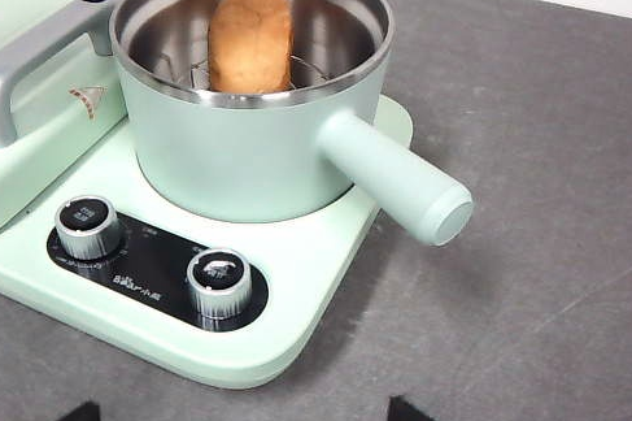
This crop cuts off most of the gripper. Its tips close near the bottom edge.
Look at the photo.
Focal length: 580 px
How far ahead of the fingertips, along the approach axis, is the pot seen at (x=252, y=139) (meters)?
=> Roughly 0.202 meters ahead of the tips.
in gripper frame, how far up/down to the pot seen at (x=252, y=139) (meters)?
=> The gripper should go 0.030 meters up.
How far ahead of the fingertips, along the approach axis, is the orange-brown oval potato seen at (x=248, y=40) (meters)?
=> Roughly 0.243 meters ahead of the tips.
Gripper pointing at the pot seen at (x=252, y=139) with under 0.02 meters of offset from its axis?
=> No.
